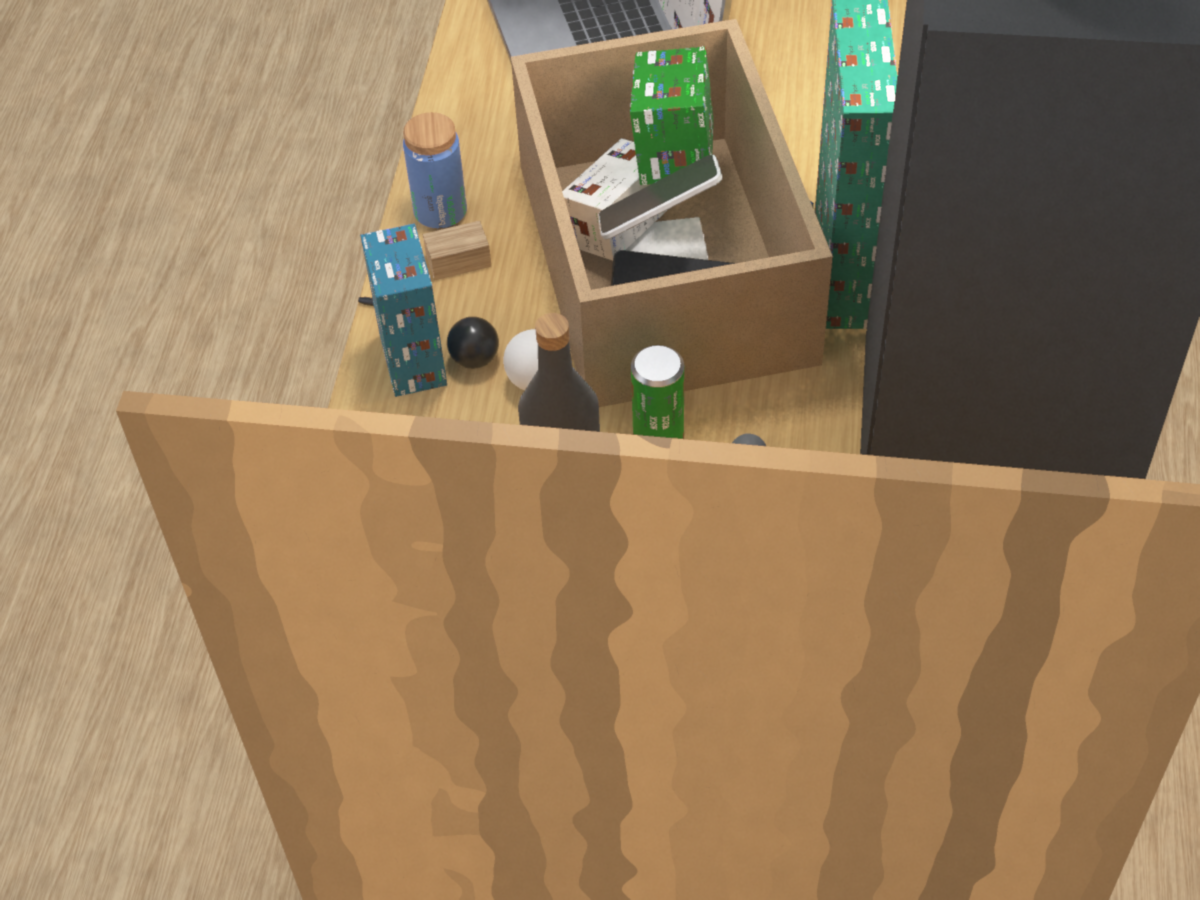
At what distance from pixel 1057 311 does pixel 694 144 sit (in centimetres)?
54.6

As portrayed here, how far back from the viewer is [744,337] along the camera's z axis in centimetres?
194.2

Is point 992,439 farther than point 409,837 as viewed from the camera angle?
No

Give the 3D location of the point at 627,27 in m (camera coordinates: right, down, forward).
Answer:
(0.035, -0.532, 2.338)

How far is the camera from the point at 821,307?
1931mm

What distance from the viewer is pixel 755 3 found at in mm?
2379

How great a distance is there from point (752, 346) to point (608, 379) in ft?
0.51

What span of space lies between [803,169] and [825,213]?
0.21 metres

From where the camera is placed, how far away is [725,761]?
1.72 m

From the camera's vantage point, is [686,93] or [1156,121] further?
[686,93]

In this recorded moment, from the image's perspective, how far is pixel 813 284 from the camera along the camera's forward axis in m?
1.90

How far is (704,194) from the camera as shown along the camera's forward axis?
2.17 m

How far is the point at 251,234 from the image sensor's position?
319.5 centimetres

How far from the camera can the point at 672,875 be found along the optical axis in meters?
1.93

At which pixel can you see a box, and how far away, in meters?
(670, 111), 1.963 meters

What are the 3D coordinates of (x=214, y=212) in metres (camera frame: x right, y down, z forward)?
(-0.671, -0.413, 3.231)

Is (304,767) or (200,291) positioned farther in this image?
(200,291)

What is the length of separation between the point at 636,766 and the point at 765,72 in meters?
0.96

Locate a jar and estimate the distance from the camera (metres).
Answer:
[434, 170], 2.072 metres
